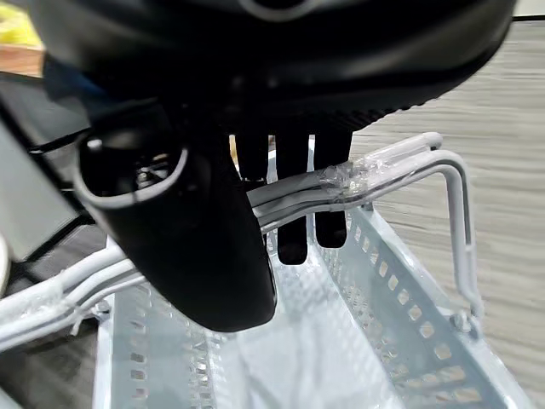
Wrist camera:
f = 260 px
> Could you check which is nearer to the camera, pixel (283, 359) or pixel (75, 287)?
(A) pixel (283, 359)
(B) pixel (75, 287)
(B)
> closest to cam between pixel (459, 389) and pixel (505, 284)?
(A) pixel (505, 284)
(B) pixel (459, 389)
(B)
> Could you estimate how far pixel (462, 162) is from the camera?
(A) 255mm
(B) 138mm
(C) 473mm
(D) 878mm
(B)
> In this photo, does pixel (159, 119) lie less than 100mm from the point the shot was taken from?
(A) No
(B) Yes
(B)
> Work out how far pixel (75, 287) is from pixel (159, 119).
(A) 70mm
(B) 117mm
(B)
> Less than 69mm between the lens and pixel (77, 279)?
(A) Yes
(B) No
(B)
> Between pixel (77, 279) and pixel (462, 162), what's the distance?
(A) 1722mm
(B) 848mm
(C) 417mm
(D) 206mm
(D)
